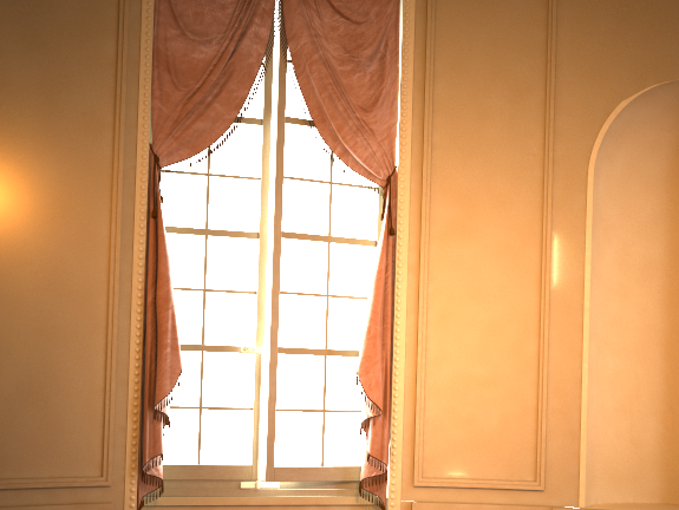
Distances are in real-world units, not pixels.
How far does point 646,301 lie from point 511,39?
162 cm

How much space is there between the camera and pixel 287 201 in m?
5.74

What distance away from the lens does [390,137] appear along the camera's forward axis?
18.9 ft

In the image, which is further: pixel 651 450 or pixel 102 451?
pixel 651 450

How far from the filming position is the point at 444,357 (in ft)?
18.3

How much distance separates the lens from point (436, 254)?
223 inches

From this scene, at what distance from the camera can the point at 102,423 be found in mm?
5201

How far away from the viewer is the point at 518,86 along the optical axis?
5.72m

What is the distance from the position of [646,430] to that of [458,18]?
2492mm

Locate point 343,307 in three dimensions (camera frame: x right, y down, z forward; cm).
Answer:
(2, 29, 579)

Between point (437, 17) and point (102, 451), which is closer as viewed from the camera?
point (102, 451)

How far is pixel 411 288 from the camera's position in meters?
5.64

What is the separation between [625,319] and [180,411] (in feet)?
8.16

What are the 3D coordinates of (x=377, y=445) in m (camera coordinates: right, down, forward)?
(0.20, 1.01, 5.47)

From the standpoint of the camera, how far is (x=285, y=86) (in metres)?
5.78

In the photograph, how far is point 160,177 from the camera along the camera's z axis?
5.46 meters

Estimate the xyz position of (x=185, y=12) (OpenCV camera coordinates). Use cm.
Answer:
(-78, -123, 559)

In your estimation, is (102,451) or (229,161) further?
(229,161)

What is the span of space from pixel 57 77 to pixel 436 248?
81.8 inches

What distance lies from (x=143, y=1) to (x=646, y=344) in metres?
3.22

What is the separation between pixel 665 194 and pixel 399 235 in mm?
1539
